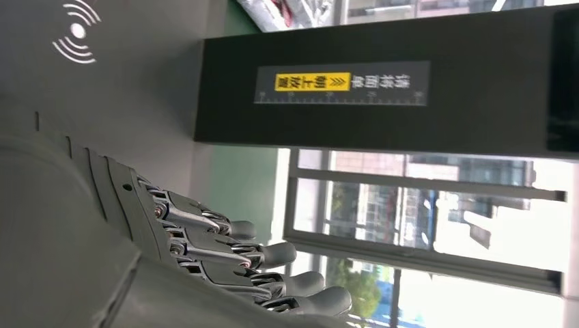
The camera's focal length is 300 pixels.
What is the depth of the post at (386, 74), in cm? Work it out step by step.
True size ≈ 14.5 cm
Edges: (386, 22), (386, 150)
Size in pixels = 150 - 22 = 128 px
Distance from the camera = focal length · true size / size in pixels = 300 · 14.5 / 128 = 34.0 cm
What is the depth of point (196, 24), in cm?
40.5
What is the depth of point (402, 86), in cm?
31.7
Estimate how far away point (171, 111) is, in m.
0.37
